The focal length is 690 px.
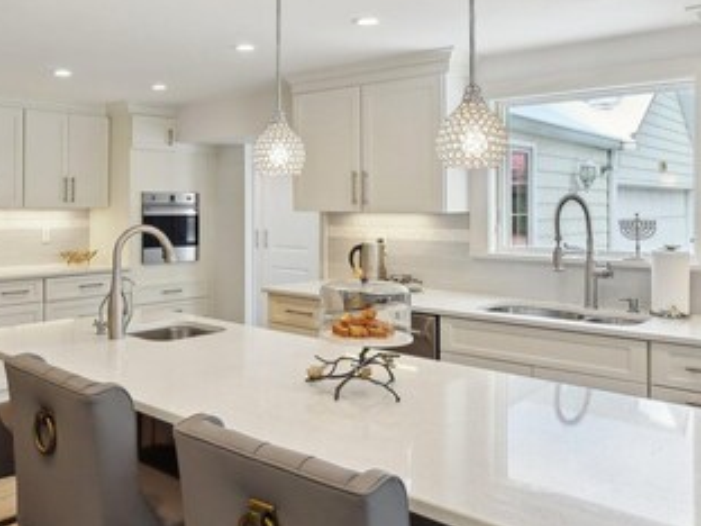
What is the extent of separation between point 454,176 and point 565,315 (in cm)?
95

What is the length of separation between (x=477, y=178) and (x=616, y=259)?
32.8 inches

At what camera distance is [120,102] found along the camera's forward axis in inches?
213

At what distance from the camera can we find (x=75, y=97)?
5.14m

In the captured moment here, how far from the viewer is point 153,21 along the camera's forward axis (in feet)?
10.3

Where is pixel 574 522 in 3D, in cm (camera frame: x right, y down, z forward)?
(36, 43, 126)

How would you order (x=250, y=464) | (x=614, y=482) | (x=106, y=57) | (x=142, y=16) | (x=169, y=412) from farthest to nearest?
(x=106, y=57), (x=142, y=16), (x=169, y=412), (x=614, y=482), (x=250, y=464)

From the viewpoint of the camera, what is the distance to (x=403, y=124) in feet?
13.4

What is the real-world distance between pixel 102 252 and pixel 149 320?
2837mm

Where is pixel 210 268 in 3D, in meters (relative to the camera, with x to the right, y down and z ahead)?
(-1.30, 0.05, 6.21)

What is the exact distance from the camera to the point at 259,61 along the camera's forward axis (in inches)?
162

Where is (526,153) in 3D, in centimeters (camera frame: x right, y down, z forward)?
(102, -66, 431)

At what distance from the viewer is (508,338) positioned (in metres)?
3.46

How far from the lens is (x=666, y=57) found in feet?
12.0

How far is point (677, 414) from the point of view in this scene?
195cm

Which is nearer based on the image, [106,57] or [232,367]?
[232,367]

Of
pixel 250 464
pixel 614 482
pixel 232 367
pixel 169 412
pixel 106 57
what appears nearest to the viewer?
pixel 250 464

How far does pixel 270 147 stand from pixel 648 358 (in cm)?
181

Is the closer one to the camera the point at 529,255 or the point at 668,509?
the point at 668,509

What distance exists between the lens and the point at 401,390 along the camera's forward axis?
6.84 ft

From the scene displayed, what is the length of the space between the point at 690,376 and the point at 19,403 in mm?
2567

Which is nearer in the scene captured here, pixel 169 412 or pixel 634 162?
pixel 169 412

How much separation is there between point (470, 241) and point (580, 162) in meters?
0.75
